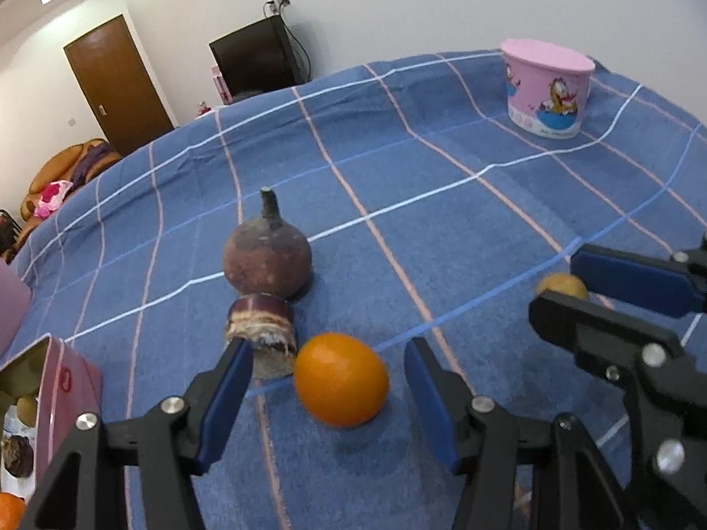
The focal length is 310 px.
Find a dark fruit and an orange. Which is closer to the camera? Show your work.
Dark fruit: at (266, 255), depth ≈ 15.1 cm
Orange: at (340, 377), depth ≈ 10.6 cm
Depths: 10.6 < 15.1
Closer to the camera: orange
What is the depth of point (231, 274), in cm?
15.8
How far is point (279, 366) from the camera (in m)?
0.134
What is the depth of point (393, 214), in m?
0.202
